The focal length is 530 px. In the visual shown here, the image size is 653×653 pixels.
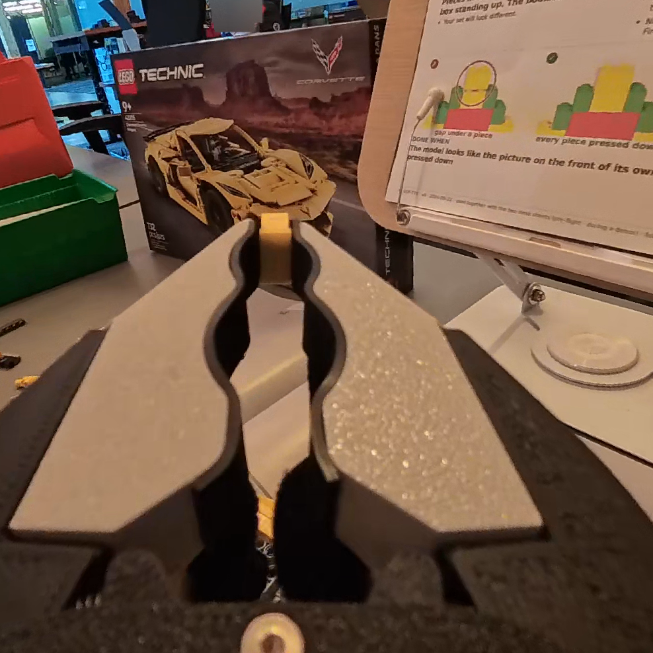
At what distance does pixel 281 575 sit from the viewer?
0.288m

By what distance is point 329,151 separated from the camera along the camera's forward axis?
0.480 meters

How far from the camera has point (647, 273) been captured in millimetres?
277

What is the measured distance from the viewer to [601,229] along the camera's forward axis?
0.304 metres

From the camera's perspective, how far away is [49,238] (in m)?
0.637

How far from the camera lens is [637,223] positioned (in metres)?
0.293

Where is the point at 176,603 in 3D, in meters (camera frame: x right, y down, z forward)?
(-0.017, 0.030, 0.060)

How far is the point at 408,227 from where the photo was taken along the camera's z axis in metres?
0.382

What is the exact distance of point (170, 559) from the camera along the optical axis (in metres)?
0.071

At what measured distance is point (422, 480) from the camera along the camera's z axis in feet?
0.239
